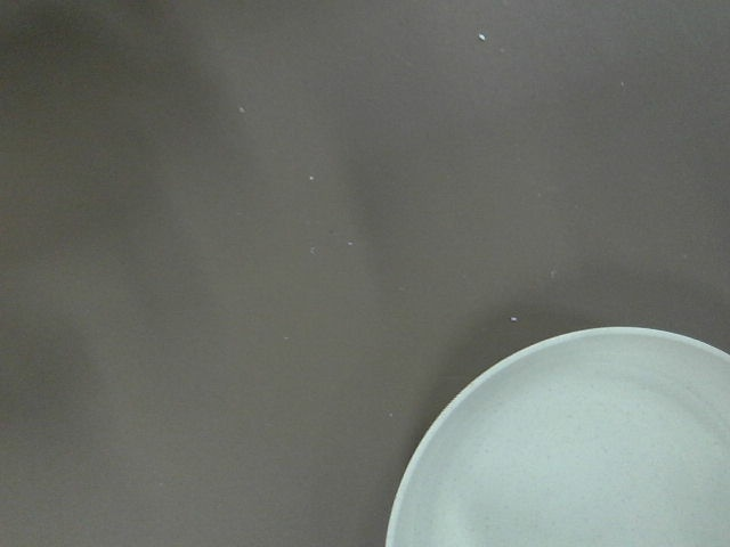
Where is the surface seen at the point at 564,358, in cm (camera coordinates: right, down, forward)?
(8.9, 3.7, 23.8)

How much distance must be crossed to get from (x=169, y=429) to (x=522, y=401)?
16.2cm

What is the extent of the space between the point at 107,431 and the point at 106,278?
6.9 centimetres

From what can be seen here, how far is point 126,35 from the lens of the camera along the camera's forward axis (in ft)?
0.798

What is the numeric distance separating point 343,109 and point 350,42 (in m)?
0.032

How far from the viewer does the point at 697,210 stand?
260 millimetres

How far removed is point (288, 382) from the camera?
0.244 meters

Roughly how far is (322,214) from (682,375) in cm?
18.2

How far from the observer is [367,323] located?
24.8 centimetres

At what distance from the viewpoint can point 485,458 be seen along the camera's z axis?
244 millimetres

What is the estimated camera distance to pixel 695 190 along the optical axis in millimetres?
260

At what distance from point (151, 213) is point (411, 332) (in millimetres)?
131

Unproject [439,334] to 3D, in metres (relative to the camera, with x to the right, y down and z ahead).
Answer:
(0.035, 0.027, 0.250)

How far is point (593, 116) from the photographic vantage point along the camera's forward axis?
257 mm

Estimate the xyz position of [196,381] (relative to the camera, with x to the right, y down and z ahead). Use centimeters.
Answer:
(-7.7, 4.8, 24.2)

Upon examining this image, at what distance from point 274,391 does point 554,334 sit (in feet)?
0.444

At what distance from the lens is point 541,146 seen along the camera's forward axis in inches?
10.04

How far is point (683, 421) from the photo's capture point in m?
0.249
